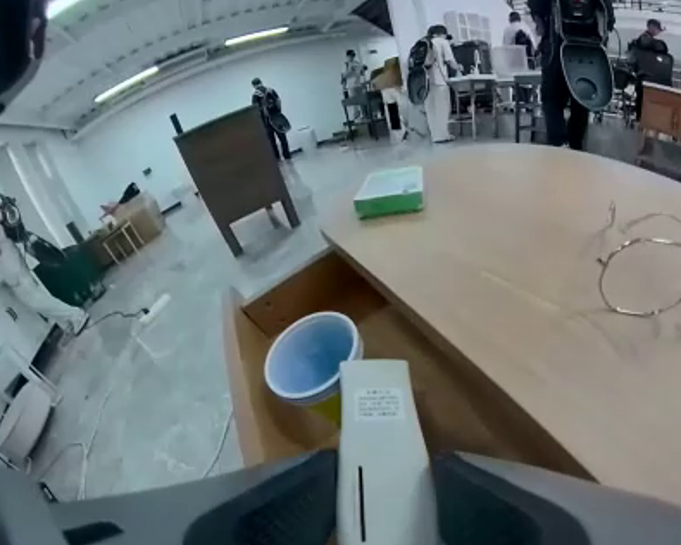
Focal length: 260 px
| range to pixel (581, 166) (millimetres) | 274 |
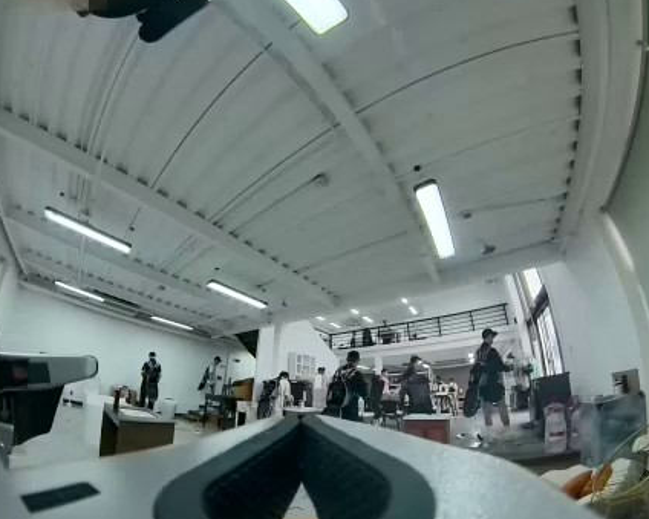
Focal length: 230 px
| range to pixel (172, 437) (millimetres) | 1250 |
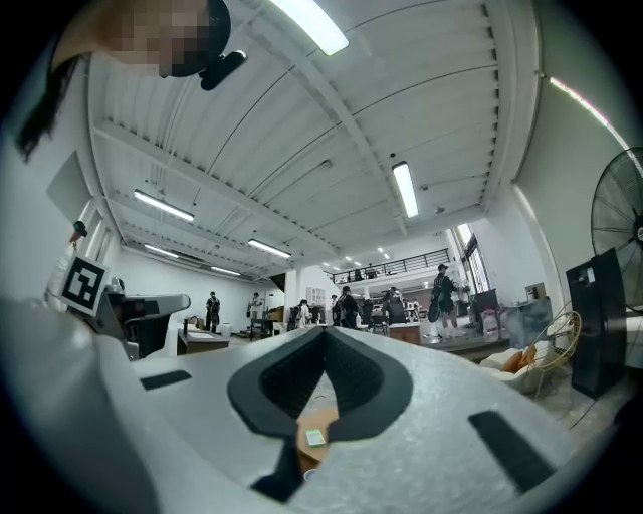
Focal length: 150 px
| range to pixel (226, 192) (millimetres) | 1980 |
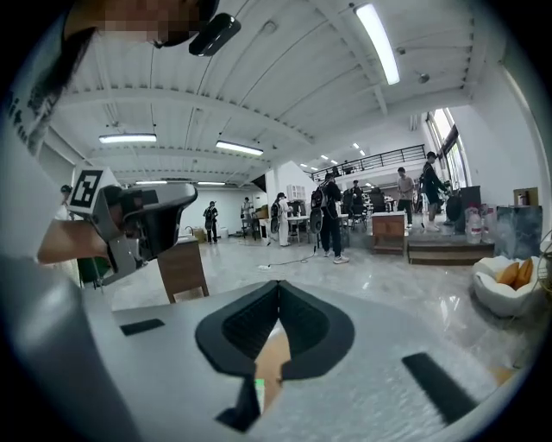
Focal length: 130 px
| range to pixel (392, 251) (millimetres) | 1870 |
